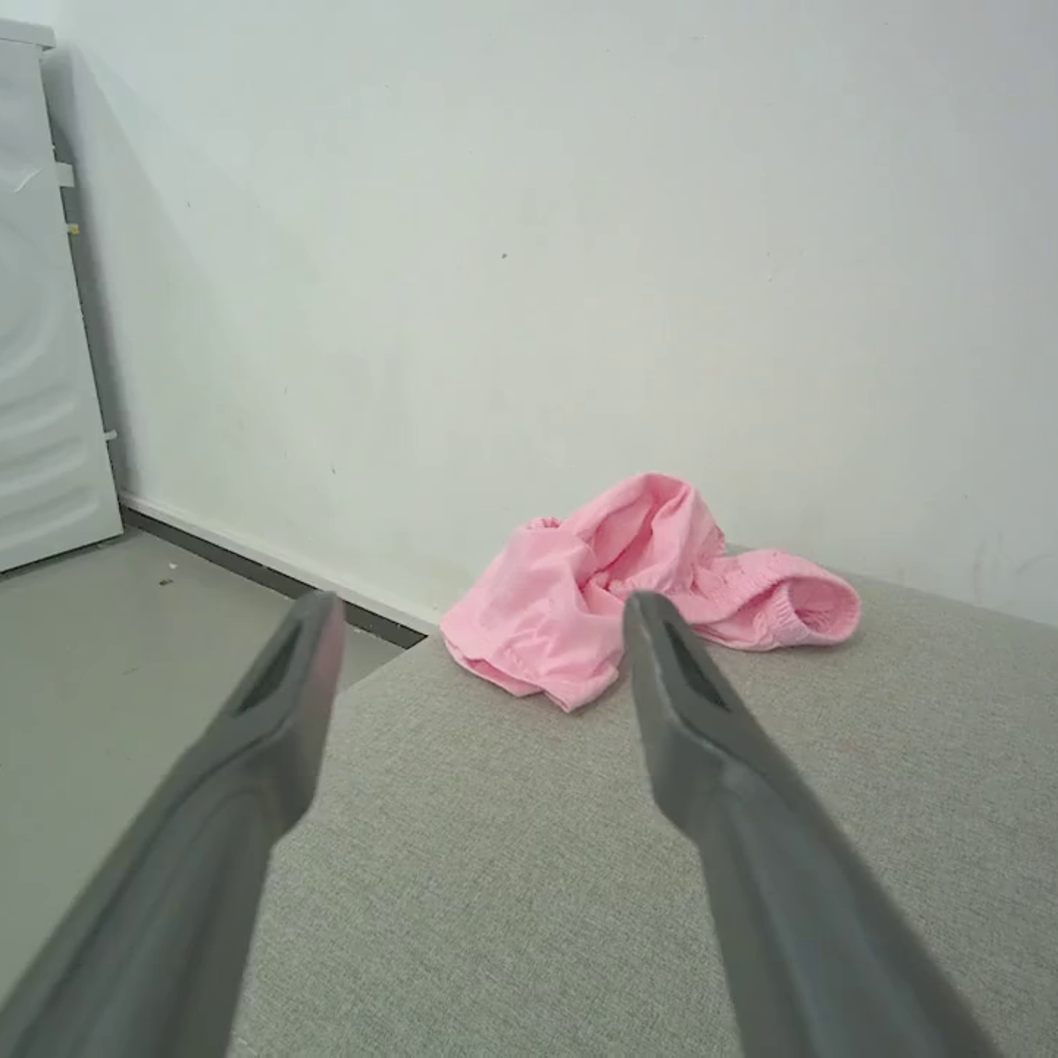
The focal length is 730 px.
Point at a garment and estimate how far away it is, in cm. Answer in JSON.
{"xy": [535, 622], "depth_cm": 40.6}
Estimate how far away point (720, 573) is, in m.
0.440
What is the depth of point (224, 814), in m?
0.068
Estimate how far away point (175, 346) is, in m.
1.260
